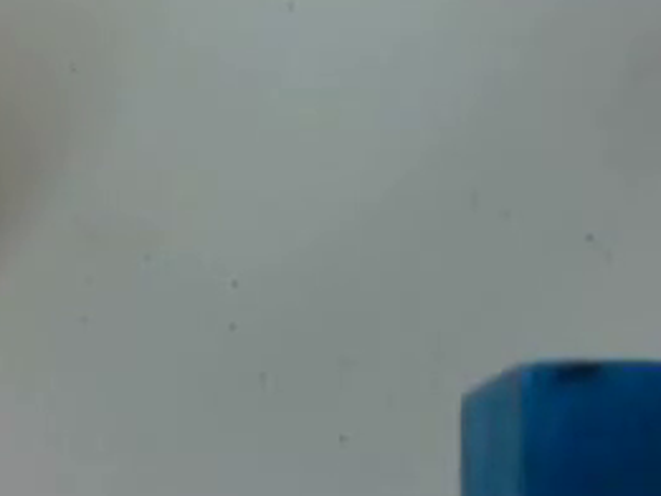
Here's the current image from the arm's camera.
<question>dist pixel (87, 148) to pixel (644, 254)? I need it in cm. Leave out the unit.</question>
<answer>14.9</answer>
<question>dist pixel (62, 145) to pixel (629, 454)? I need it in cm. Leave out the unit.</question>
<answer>31.0</answer>
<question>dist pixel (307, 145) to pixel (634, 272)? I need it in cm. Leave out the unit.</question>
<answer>9.1</answer>
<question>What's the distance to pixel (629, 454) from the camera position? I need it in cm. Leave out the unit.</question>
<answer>11.7</answer>
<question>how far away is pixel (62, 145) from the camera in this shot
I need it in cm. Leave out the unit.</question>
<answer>40.9</answer>
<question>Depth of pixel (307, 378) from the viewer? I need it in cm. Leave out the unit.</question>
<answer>39.5</answer>
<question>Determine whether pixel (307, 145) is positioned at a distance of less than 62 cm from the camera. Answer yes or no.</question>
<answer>yes</answer>
